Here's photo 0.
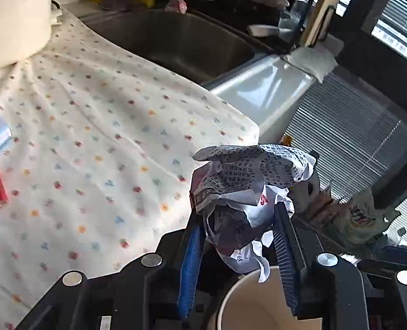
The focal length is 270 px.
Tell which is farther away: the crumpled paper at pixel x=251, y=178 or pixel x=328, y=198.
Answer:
Pixel x=328, y=198
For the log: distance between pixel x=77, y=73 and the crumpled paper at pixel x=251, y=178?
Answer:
33.1 cm
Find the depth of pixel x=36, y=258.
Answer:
18.1 cm
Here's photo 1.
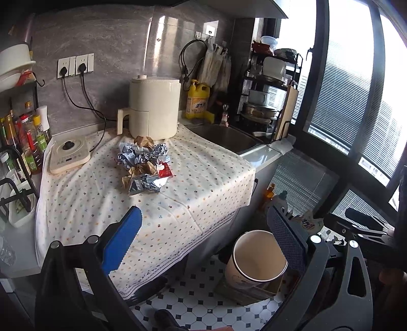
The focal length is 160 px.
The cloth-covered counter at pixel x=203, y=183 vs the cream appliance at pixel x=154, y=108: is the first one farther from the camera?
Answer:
No
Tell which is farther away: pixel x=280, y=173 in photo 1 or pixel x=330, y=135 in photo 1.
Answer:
Pixel x=280, y=173 in photo 1
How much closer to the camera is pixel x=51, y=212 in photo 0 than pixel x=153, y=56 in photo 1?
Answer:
41.2 cm
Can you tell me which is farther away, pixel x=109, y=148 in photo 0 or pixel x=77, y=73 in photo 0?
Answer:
Pixel x=77, y=73 in photo 0
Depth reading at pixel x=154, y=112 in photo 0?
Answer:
31.3 cm
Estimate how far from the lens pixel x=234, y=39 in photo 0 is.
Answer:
56.7 cm
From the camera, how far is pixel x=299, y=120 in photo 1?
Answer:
80.9 cm
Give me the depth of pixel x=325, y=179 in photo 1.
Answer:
77.5 cm
